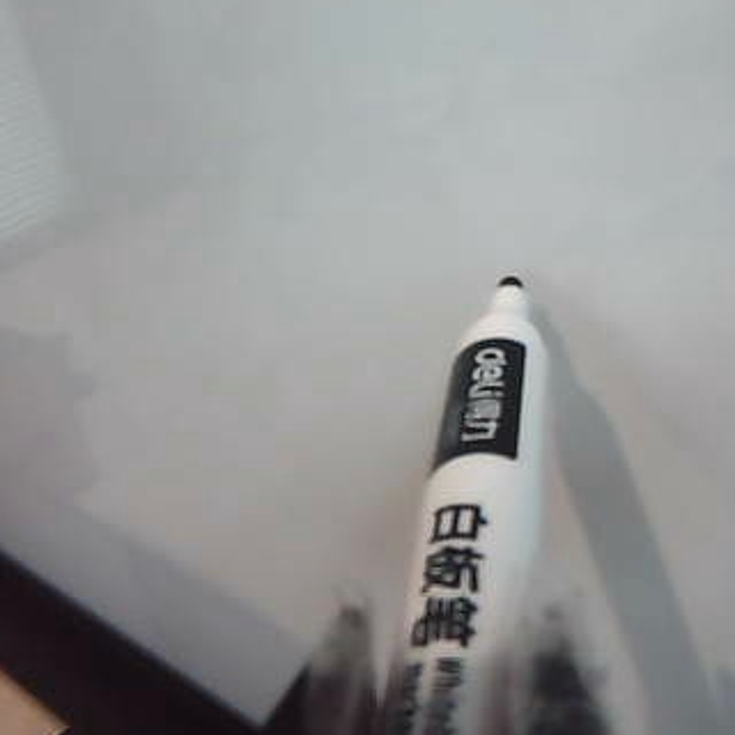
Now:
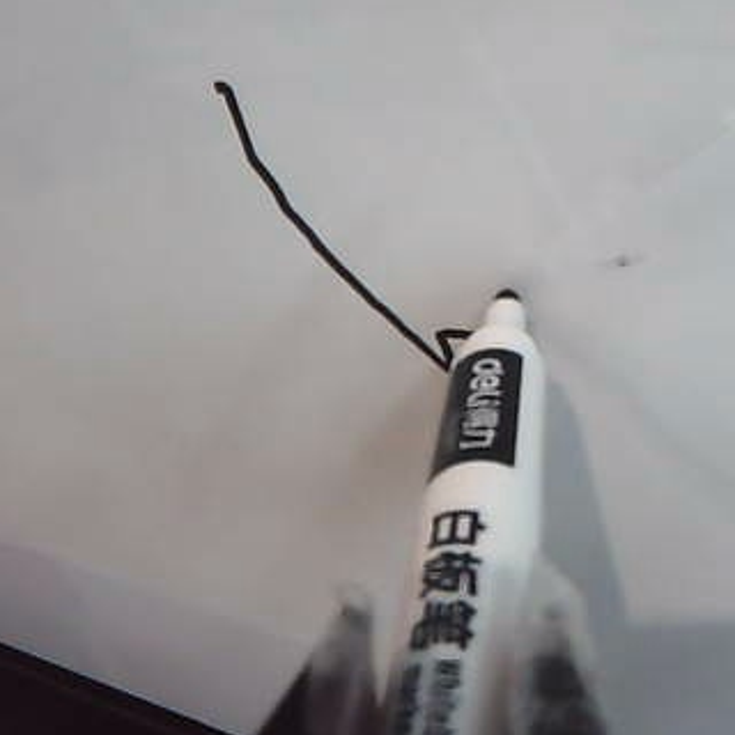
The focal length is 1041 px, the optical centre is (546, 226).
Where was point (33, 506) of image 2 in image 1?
[299, 599]
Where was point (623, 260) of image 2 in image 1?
out of view
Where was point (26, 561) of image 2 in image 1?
[285, 645]
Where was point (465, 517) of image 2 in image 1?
on the gripper
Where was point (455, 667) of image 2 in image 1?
on the gripper
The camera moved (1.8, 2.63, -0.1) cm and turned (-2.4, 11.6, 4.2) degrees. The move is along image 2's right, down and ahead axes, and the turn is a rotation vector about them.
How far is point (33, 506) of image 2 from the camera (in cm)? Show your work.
In image 1: (299, 599)
Lens distortion: small
With the camera's turn undone = (299, 599) rotated by (2.4, -11.6, -4.2) degrees = (97, 600)
Disparity in y = 600 - 506 = 94 px
Pixels from centre = 600 - 226 = 374 px
Depth = (focal length · move down - pixels from centre · move ahead) / disparity = (1041 · 2.63 - 374 · (-0.1)) / 94 = (2737.83 - (-37.4)) / 94 = 2775.23 / 94 = 29.5 cm
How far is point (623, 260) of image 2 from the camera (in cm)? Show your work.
In image 1: out of view, so can't triangulate
Depth ≈ 17.3 cm
